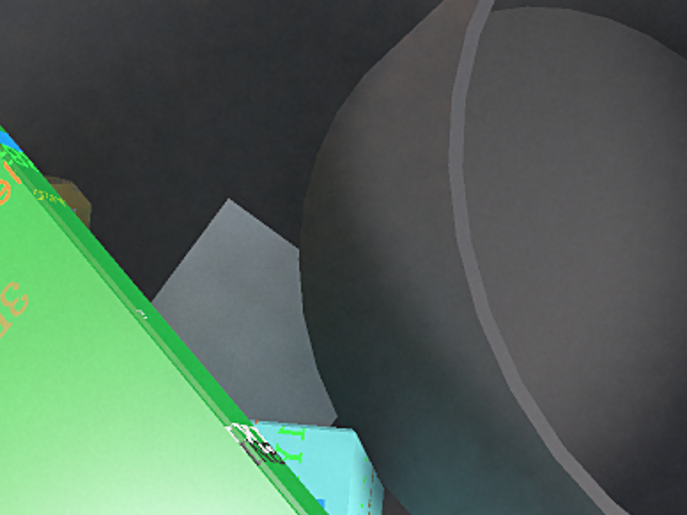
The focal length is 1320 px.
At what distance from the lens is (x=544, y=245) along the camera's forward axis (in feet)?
1.196

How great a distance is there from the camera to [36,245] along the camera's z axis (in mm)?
253

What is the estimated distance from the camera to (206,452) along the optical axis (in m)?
0.227

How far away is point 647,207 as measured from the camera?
37.9 cm

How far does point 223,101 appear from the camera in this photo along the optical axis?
42.4cm

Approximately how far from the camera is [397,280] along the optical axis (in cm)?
28.1

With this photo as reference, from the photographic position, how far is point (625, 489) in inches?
14.13

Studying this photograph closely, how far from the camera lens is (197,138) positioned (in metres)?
0.423

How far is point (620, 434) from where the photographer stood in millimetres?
362
